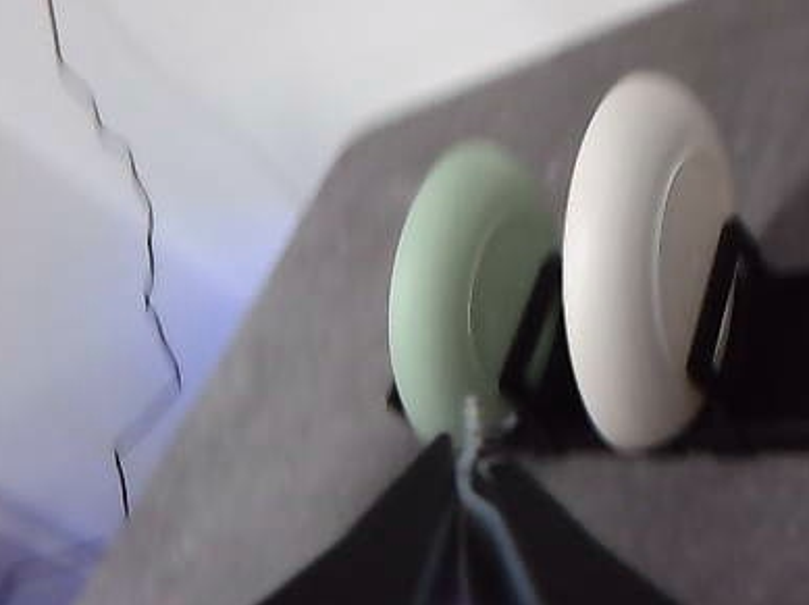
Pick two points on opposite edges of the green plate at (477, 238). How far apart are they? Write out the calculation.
Real span ≈ 18.1 cm
Edges: (424, 440), (503, 151)
Span in the image = √((503 - 424)² + (440 - 151)²) = 300 px
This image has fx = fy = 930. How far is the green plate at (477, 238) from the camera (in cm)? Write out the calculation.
Depth = focal length × real span / span in the image = 930 × 18.1 / 300 = 56.1 cm
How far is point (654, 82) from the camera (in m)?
0.47
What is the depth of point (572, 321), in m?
0.42
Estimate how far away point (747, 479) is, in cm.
50.8
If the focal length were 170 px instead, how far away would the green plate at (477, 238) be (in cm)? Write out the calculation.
Depth = focal length × real span / span in the image = 170 × 18.1 / 300 = 10.3 cm
